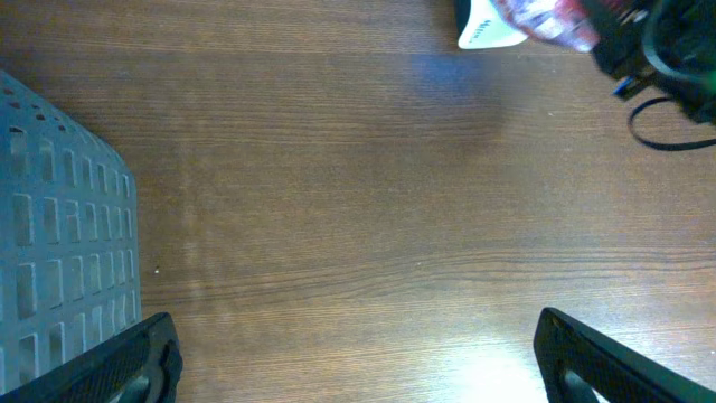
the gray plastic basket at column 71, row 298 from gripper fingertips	22.9 cm
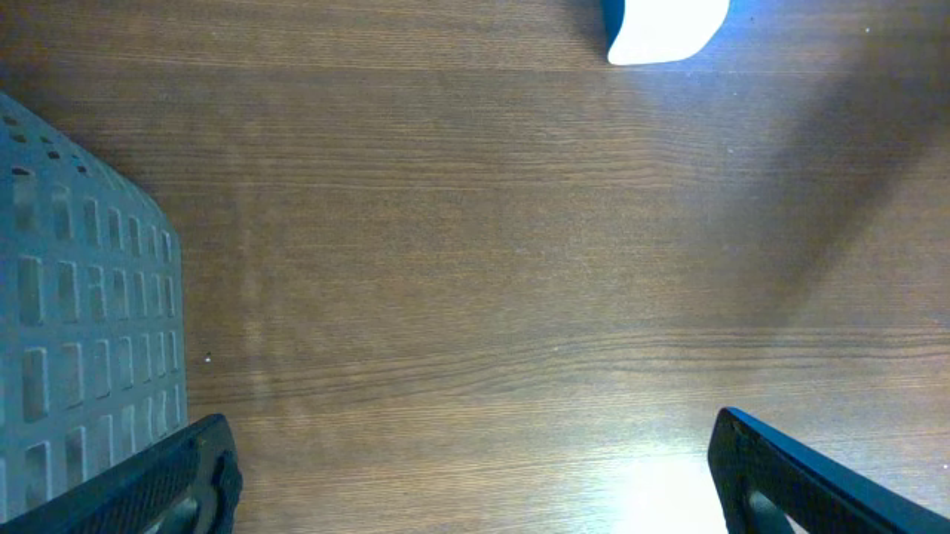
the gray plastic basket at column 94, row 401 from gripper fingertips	22.7 cm
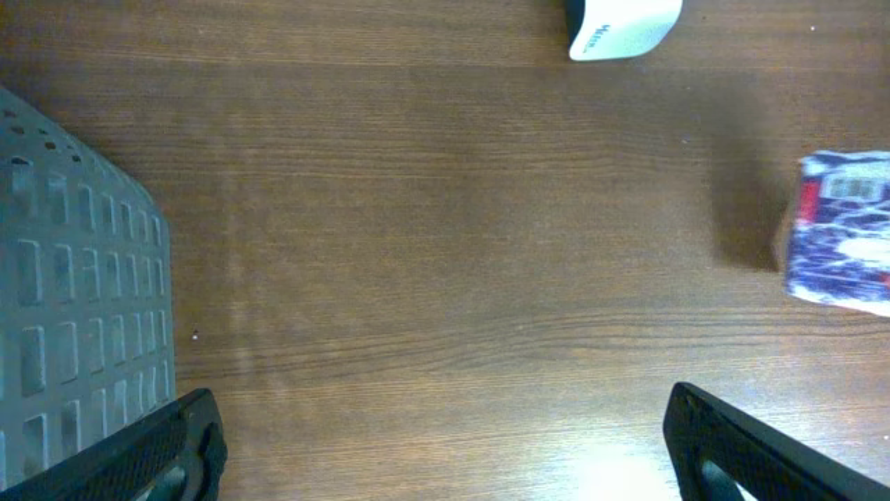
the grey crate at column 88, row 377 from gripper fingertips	22.8 cm
